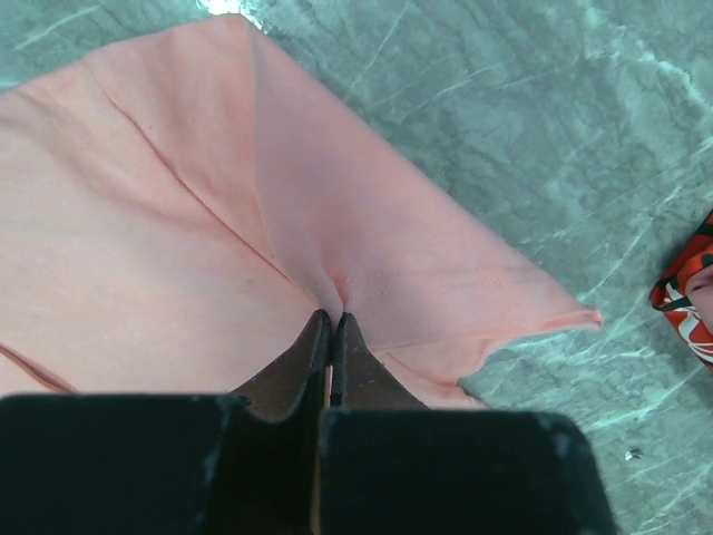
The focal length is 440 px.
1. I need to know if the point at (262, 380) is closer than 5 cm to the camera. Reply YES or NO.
NO
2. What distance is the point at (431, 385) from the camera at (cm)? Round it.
Roughly 24 cm from the viewpoint.
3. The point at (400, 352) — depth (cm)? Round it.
I'd say 22 cm.
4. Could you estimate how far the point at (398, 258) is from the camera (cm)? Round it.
Roughly 20 cm from the viewpoint.
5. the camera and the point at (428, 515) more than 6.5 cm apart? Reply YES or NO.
NO
